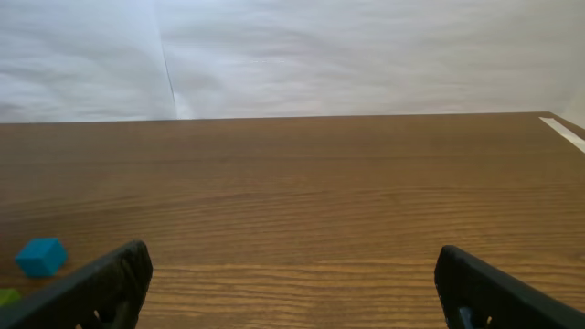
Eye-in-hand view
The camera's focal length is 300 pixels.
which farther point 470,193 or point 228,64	point 228,64
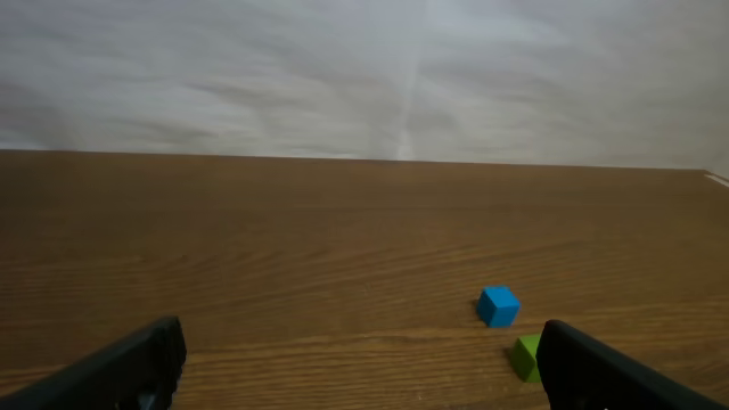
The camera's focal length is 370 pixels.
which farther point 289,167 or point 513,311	point 289,167
